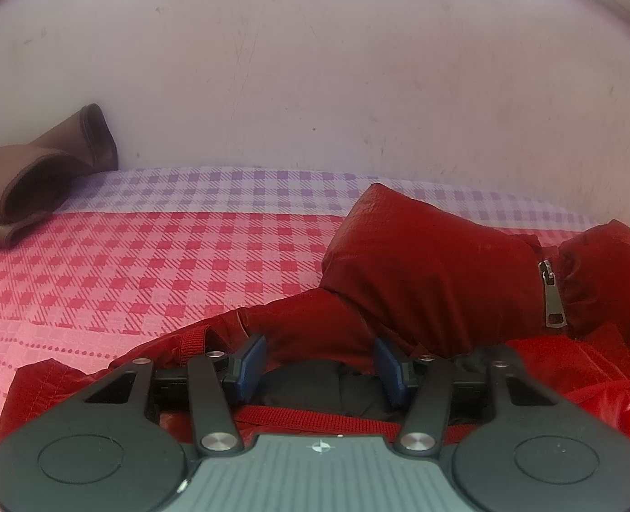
Can you measure the bed sheet located at column 134, row 278 to the brown folded cloth located at column 37, row 178? Reply in plain English.
Answer: roughly 204 millimetres
Of the brown folded cloth located at column 37, row 178 and the bed sheet located at column 134, row 278, which lies nearer to the camera? Reply in plain English.
Answer: the bed sheet
What is the distance between the camera and the point at column 229, row 142? Reply in plain English.
Answer: I'd estimate 386 millimetres.
Estimate how far from the lens the point at column 556, row 27 is. Reply in plain English.
Answer: Looks like 270 millimetres.
Work out how far the point at column 136, row 265 is from the point at column 267, row 184. Reply in plain English.
Answer: approx 180 millimetres
